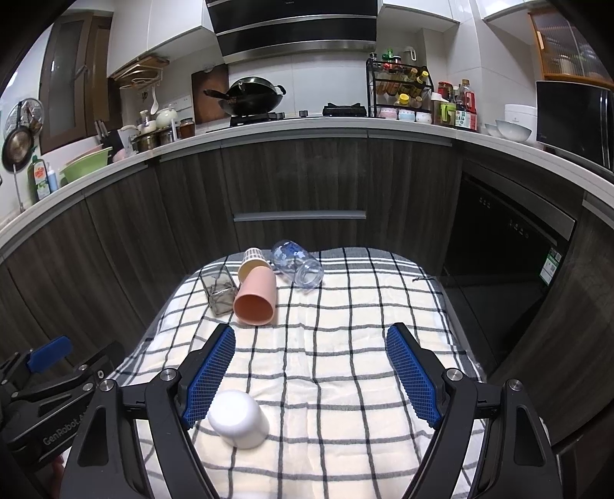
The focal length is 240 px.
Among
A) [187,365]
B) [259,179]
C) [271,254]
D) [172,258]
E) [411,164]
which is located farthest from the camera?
[172,258]

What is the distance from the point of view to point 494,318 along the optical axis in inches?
23.51

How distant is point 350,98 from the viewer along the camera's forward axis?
1151mm

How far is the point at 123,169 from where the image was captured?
0.695 metres

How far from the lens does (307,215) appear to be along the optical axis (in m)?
0.994

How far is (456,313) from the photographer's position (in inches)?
34.75

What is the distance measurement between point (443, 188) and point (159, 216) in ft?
4.343

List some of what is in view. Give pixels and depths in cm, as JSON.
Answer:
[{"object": "cream cloth", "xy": [345, 345], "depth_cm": 36.8}, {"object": "white cup", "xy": [238, 419], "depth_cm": 20.8}]

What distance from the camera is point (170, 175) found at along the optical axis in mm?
925

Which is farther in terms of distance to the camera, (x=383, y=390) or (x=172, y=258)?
(x=172, y=258)

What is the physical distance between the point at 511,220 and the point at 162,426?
2.615 ft

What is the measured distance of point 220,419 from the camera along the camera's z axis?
20.6 centimetres

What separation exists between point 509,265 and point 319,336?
0.611 m

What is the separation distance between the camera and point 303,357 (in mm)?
351

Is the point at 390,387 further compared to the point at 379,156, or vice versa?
the point at 379,156

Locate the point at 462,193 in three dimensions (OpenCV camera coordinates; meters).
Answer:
(0.619, -0.286, 0.788)

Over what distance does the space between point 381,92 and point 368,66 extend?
0.180m

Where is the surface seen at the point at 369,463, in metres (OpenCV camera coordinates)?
(0.071, 0.240, 0.202)
